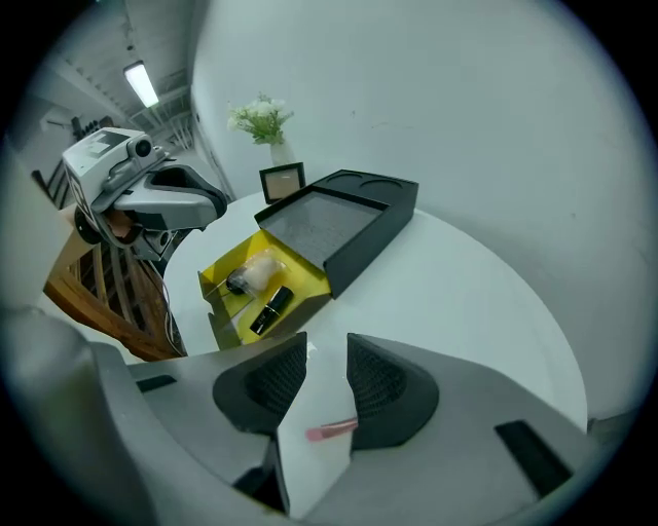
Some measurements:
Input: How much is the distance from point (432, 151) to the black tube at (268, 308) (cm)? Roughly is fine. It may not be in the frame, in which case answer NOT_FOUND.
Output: I get 41 centimeters.
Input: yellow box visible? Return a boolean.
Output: true
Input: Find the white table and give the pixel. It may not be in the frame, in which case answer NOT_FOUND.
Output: (463, 308)
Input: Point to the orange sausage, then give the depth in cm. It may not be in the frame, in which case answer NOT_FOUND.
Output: NOT_FOUND
